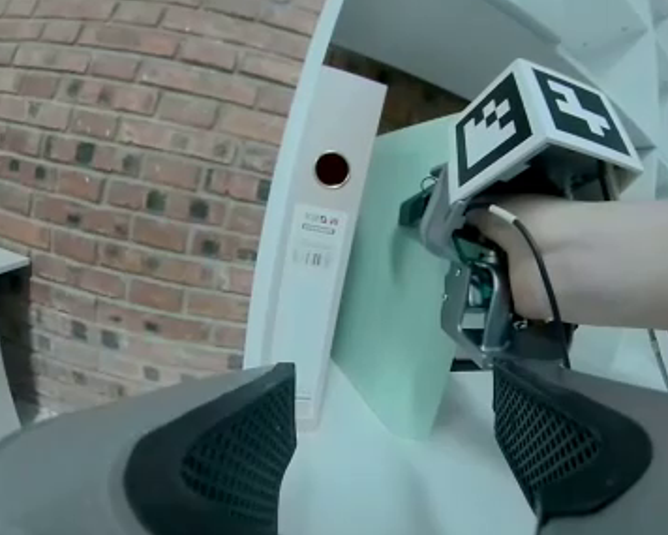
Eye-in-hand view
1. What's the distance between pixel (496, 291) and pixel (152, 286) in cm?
59 cm.
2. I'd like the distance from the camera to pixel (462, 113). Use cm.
15 cm.
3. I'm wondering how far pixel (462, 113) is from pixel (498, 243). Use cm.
8 cm.
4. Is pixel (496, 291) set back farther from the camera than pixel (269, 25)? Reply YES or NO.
NO.
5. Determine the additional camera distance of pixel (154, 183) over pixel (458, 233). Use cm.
34 cm.
